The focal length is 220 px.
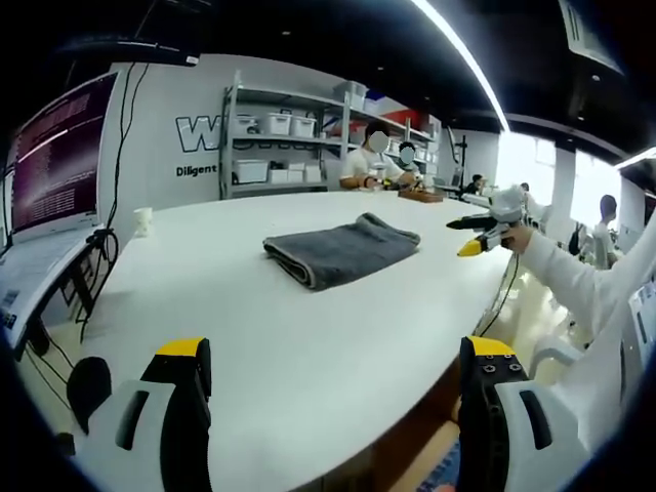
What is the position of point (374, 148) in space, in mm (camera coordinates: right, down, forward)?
(371, -863, 1753)

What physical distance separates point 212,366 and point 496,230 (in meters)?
0.524

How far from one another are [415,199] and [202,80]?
2.804 m

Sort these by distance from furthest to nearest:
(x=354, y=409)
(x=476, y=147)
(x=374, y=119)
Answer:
(x=476, y=147) > (x=374, y=119) > (x=354, y=409)

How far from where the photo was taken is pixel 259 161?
7.636 feet

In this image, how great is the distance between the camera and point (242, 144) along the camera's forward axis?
7.947 ft

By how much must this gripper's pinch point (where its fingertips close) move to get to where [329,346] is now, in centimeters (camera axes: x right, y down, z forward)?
(-0.1, 6.3, 10.3)

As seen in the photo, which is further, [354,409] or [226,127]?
[226,127]

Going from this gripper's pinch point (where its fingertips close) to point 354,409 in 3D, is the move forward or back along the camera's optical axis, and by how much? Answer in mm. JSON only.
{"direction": "forward", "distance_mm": 28}

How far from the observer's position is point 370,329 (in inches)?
10.14

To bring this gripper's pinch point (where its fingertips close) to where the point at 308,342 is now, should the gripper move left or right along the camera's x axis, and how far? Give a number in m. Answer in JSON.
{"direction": "left", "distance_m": 0.025}

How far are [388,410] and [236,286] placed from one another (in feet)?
0.929

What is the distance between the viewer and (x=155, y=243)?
456 mm

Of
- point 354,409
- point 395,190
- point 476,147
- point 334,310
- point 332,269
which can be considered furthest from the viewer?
point 476,147

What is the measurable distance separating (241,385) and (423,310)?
263 mm

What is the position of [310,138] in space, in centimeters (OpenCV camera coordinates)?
(-26.7, -127.5, 235.7)

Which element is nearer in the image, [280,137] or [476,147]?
[280,137]

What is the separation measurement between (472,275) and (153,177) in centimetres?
289.7

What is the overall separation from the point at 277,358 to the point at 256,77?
3.259 metres

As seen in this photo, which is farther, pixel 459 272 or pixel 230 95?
pixel 230 95

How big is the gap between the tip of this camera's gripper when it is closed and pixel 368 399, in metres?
0.104

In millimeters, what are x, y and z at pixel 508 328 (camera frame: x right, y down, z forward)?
(1625, 758, 1399)

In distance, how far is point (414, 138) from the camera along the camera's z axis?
4.291 metres

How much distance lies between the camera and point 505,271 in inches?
17.23

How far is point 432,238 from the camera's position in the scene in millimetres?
631

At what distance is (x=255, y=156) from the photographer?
261.2 centimetres

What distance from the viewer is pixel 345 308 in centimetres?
29.8
